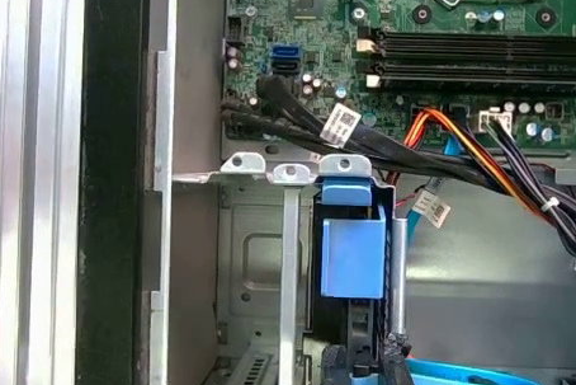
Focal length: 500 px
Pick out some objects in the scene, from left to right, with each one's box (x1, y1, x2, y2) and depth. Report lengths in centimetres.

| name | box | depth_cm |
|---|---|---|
| blue plastic latch | [321, 206, 387, 299] | 16.8 |
| blue plastic latch | [321, 178, 372, 207] | 16.5 |

